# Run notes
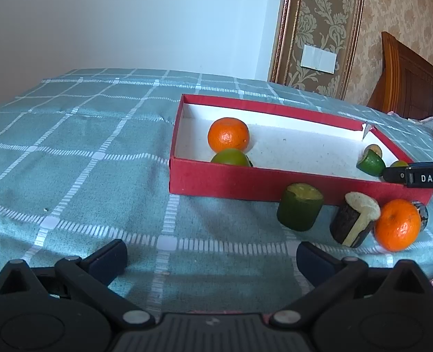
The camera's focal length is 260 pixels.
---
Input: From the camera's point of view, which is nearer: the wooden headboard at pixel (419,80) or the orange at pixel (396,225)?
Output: the orange
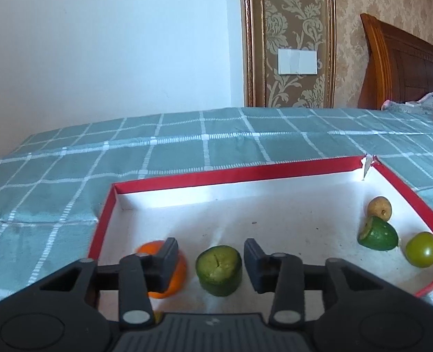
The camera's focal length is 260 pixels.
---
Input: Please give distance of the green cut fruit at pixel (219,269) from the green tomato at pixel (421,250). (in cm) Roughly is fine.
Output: about 18 cm
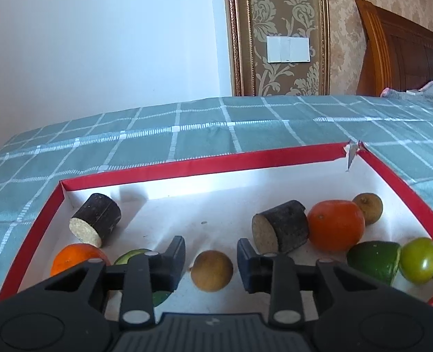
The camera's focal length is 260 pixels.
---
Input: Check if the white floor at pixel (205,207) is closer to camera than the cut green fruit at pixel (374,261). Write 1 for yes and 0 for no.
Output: 0
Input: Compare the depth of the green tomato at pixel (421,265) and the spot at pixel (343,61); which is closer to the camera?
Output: the green tomato at pixel (421,265)
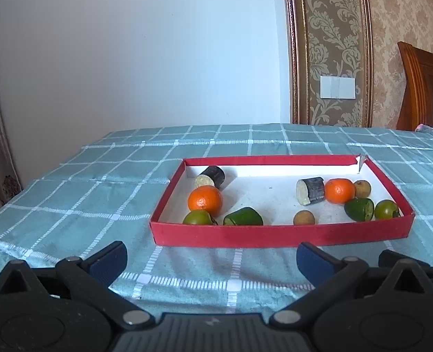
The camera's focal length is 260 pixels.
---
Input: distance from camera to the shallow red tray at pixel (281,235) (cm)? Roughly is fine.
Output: about 25 cm
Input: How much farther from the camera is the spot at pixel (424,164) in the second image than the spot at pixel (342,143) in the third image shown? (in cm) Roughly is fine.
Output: 9 cm
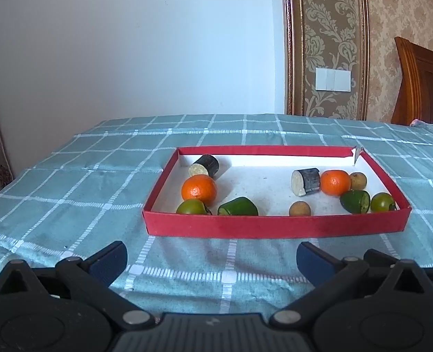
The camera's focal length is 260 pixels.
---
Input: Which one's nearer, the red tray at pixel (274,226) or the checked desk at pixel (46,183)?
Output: the red tray
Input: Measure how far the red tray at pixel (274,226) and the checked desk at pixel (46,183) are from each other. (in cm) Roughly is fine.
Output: about 40 cm
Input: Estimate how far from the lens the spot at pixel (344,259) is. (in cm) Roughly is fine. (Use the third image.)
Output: about 17 cm
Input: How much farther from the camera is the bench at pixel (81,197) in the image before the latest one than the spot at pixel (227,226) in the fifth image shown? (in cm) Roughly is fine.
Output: 14 cm
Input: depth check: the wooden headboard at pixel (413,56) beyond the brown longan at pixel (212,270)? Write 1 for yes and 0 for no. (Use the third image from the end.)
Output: 1
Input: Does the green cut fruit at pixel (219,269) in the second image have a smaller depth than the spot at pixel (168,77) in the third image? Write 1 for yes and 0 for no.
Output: 1
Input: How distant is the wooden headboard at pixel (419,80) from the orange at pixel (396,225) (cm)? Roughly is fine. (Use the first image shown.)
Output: about 148 cm
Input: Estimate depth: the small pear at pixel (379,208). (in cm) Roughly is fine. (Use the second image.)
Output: about 22 cm
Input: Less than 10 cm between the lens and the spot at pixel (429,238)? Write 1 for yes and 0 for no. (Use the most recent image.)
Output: 0
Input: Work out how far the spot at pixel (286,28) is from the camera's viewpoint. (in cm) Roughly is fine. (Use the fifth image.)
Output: about 79 cm
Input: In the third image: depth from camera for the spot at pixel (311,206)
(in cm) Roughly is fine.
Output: about 22 cm
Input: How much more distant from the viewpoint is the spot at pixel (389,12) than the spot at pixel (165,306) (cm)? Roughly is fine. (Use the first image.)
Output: about 76 cm
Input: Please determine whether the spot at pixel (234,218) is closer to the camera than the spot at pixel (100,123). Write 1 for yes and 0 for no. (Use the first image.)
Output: 1
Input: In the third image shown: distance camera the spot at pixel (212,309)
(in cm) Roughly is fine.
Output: about 14 cm
